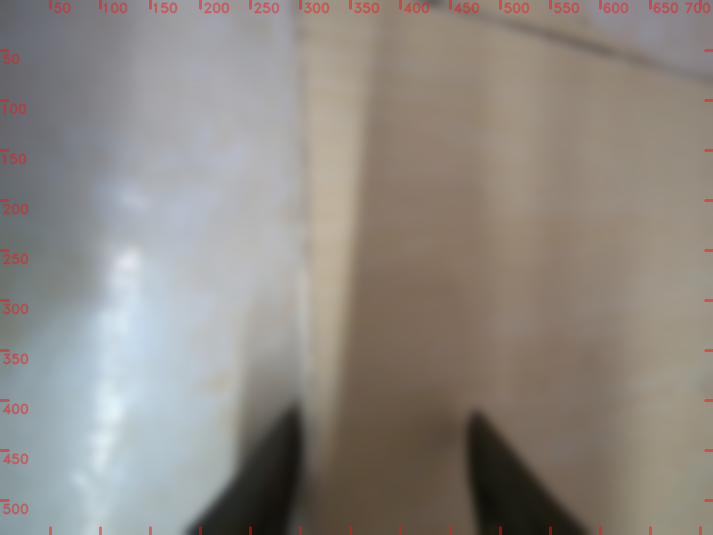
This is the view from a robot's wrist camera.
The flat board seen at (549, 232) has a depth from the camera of 13 cm.
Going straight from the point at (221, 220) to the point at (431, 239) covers 7 cm.
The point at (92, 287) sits 9 cm from the camera.
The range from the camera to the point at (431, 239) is 11 cm.
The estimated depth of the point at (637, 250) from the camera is 14 cm.
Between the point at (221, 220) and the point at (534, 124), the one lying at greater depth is the point at (534, 124).
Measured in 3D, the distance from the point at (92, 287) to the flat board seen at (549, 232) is 16 cm.
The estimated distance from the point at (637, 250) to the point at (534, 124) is 8 cm.
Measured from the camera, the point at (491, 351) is 12 cm away.
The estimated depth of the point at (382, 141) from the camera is 11 cm.
